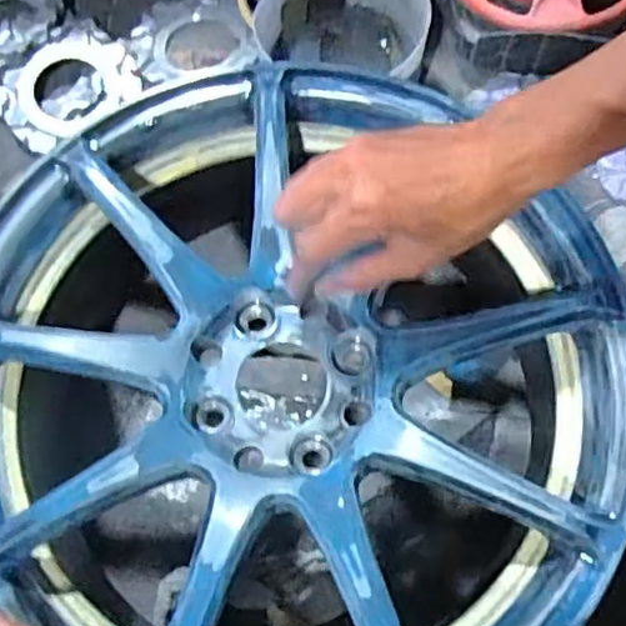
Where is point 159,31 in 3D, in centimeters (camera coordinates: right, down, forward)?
(-15.8, -29.0, 78.0)

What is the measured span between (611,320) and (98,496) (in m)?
0.327

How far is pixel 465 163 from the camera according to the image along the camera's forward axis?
40.2 cm

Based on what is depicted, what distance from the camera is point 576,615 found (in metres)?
0.409

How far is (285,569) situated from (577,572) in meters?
0.248

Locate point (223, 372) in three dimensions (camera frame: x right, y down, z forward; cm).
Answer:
(-5.9, 4.0, 49.5)

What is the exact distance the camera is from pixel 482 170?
1.304 feet

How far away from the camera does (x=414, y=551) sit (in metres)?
0.602

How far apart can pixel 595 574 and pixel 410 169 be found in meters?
0.246

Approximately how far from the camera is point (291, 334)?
1.650 ft

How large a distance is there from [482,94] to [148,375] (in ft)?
1.545

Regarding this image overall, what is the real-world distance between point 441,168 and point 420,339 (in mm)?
114

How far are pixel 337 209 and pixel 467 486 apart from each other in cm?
17.6

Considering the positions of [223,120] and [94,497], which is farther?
[223,120]

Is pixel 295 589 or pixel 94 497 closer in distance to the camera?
pixel 94 497

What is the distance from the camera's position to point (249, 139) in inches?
21.79

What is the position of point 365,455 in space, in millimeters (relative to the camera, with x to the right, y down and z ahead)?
(32, 86, 451)

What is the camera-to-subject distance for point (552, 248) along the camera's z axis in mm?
486

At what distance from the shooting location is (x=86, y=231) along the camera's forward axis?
0.544 metres

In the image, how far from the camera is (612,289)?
1.539 ft
